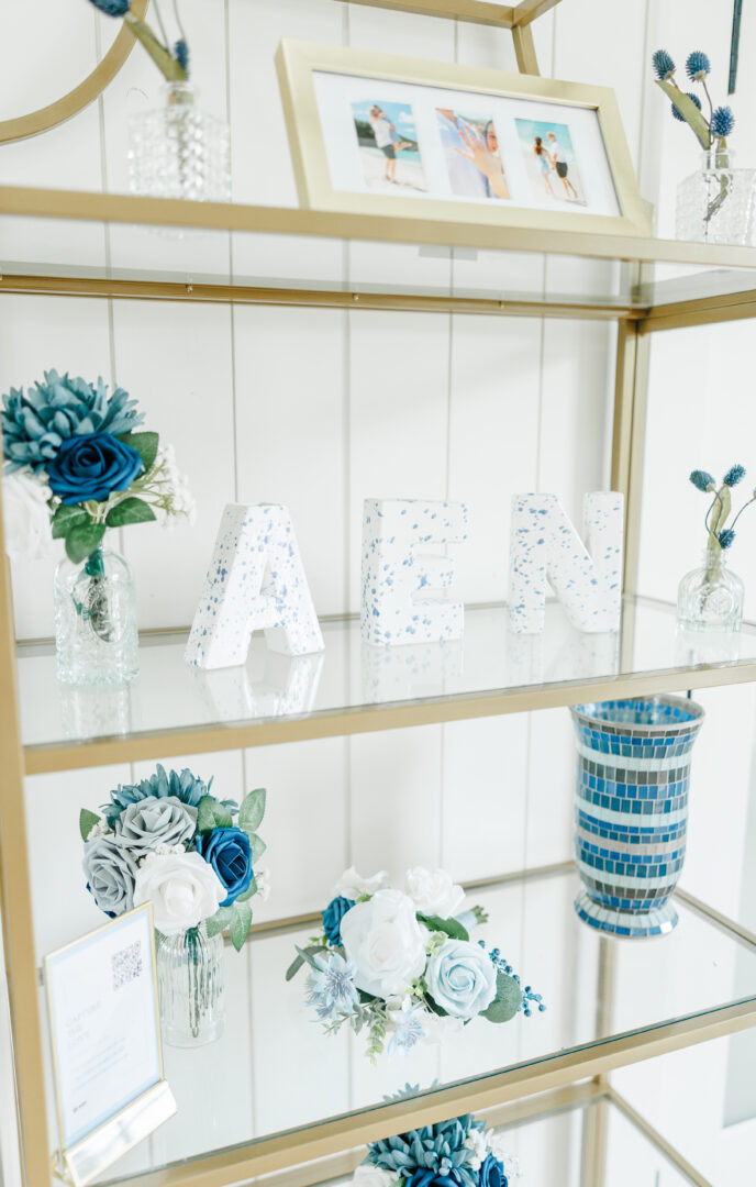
Q1. Measure the framed beach photo at (455, 144) for me, longest side. In metres, please.
A1. 0.39 m

Q2. From this vantage point, how far off is the blue mosaic vase at (633, 811)? In metres, please.
A2. 1.71 m

Q3. What is the maximum extent of the blue mosaic vase at (633, 811)? In metres, please.
A3. 0.32 m

Q4. Estimate, in the real 3D scene, the distance from the white flower bouquet at (404, 964) to the white speckled letter at (253, 590). In metres, please.
A4. 0.49 m

